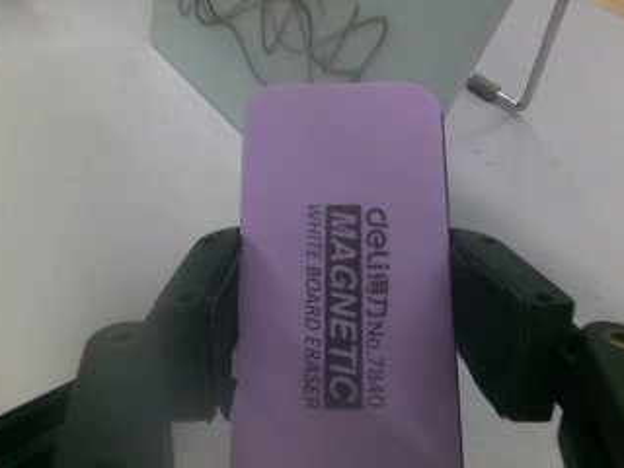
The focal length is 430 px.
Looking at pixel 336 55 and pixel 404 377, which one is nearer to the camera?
pixel 404 377

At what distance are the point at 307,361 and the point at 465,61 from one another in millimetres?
110

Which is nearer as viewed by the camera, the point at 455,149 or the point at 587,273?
the point at 587,273

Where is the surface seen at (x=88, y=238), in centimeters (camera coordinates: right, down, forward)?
(-10.0, 0.2, 18.8)

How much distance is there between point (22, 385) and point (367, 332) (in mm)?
139

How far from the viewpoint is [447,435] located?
76 millimetres

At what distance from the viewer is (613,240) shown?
19.7cm

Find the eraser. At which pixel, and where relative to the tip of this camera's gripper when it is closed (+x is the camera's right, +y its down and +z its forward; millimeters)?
(346, 264), offset (0, -1, -30)

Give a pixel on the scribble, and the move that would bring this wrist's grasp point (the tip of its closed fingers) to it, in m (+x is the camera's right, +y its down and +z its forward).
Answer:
[283, 34], offset (-0.020, -0.097, 0.079)

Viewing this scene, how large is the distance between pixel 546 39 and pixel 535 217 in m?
0.08

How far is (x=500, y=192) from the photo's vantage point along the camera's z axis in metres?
0.21

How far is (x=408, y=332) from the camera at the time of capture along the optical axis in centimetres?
8.0

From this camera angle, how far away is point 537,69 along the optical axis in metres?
0.22

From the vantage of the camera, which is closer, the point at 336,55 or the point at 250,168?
the point at 250,168

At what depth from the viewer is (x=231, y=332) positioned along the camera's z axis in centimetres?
7.8

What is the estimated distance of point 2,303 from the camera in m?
0.17

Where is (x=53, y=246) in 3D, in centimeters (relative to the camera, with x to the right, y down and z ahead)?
(-11.4, 0.6, 18.5)

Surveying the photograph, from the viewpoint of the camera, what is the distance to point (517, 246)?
194 millimetres
